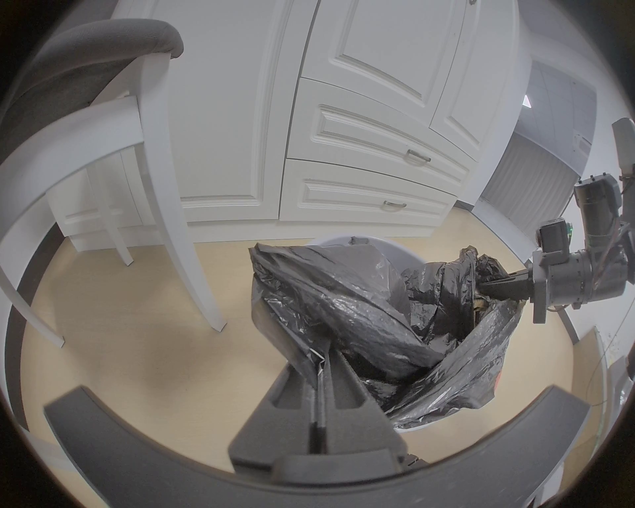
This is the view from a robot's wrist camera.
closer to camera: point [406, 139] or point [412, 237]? Point [406, 139]
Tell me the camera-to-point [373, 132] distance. Roughly 14.6 in
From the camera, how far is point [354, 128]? Roughly 13.9 in
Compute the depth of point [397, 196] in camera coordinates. Roughly 21.7 in
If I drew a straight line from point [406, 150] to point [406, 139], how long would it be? Roughly 1.4 in
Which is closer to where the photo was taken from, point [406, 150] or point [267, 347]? Point [267, 347]
